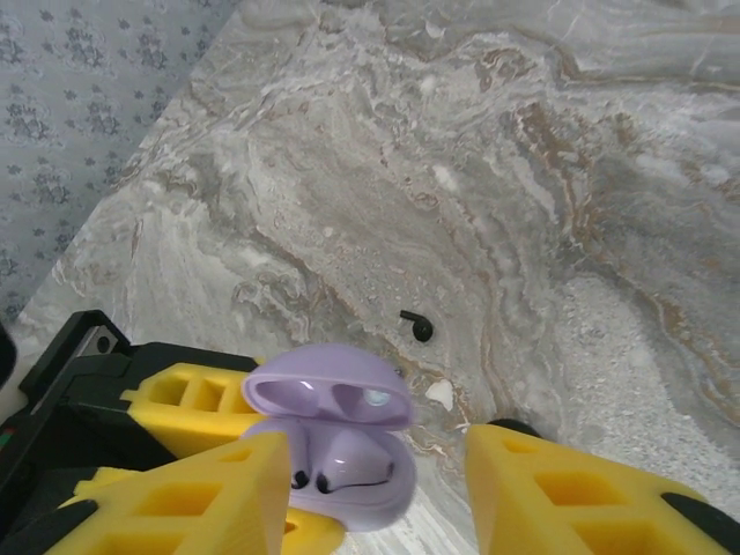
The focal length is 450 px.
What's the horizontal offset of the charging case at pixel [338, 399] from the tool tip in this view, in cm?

1.0 cm to the left, more or less.

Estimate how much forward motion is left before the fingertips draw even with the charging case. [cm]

That'd be 2.5 cm.

